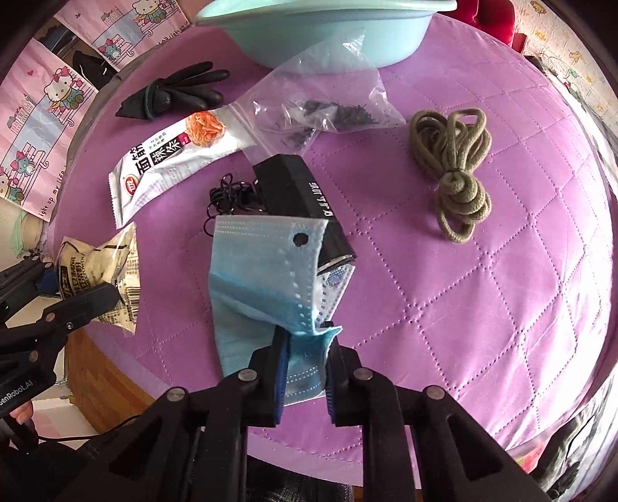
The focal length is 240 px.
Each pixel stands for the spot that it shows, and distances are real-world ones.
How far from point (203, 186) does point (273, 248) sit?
0.118m

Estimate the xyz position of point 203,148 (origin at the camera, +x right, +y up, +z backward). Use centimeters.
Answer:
(-7.9, 9.2, -15.5)

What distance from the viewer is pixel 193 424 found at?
6.0cm

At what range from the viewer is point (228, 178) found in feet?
0.549

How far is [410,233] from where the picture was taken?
5.20 inches

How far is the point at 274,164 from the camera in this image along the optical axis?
0.132 meters

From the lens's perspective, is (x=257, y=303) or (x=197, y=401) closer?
(x=197, y=401)

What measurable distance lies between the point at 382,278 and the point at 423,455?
0.098m

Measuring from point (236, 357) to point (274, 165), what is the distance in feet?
0.384

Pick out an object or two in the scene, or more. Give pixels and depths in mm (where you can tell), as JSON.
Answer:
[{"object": "green cord", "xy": [455, 165]}, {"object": "clear zip bag", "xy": [324, 104]}, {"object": "blue face mask", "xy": [266, 282], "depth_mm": 99}, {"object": "black box", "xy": [305, 201], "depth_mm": 125}]

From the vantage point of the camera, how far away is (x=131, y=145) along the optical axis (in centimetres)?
21.1

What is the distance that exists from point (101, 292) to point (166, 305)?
0.062 metres

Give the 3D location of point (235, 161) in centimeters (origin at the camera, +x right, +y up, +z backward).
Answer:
(-5.5, 8.5, -17.0)

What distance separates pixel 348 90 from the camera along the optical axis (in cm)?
12.6

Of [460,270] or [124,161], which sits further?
[124,161]

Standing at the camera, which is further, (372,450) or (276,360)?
(276,360)

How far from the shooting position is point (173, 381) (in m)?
0.147

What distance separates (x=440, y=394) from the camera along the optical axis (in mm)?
64
